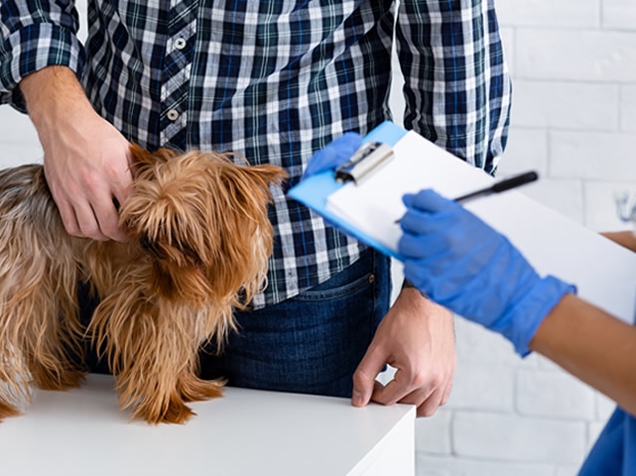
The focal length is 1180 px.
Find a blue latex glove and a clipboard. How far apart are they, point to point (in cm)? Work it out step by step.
Blue latex glove: at (474, 269), depth ≈ 100.4 cm
Clipboard: at (331, 184), depth ≈ 108.3 cm
Difference across the image ≈ 13.8 cm
Depth difference = 108.3 − 100.4 = 7.9 cm
Total distance = √(difference across the image² + depth difference²) = √(13.8² + 7.9²) = 15.9 cm
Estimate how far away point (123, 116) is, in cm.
151.5
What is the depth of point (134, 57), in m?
1.47
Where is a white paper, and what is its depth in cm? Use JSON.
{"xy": [502, 212], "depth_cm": 114.2}
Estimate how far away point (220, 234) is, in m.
1.25
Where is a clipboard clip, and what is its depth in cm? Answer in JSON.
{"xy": [364, 163], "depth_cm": 109.7}
